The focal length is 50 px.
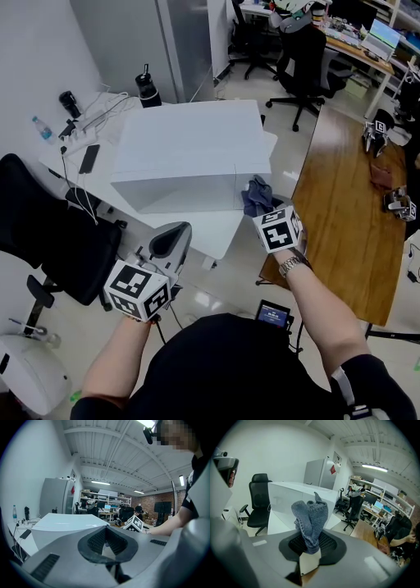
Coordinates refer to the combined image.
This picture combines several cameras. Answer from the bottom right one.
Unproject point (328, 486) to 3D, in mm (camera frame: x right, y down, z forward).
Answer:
(281, -359, 971)

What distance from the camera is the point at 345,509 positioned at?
2098 millimetres

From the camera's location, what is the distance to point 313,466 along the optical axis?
2.753ft

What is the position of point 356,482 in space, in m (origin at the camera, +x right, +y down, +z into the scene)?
(2.696, -1.346, 2.464)

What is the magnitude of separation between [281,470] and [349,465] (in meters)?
3.223

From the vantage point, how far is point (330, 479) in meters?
0.918

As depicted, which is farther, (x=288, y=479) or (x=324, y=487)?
(x=288, y=479)

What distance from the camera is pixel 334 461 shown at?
118.2 centimetres

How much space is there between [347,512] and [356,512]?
11.96 inches

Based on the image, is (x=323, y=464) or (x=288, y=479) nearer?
(x=323, y=464)

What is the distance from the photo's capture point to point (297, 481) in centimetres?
114.7

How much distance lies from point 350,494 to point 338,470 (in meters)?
0.949

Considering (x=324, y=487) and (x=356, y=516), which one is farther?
(x=356, y=516)

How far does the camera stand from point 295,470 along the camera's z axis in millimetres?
998

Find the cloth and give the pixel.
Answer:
(310, 518)

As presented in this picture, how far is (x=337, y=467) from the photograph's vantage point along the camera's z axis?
0.948 m

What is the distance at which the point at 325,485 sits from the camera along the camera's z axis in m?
0.913

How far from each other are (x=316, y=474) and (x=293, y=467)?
0.616 metres
